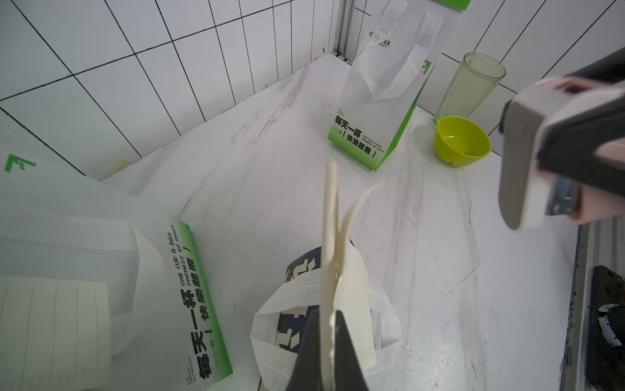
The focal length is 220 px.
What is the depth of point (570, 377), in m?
0.300
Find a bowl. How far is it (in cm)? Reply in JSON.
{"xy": [461, 140], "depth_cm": 49.2}
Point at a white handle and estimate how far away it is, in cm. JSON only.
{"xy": [394, 90], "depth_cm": 34.0}
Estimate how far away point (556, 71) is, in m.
0.427
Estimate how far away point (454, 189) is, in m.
0.437
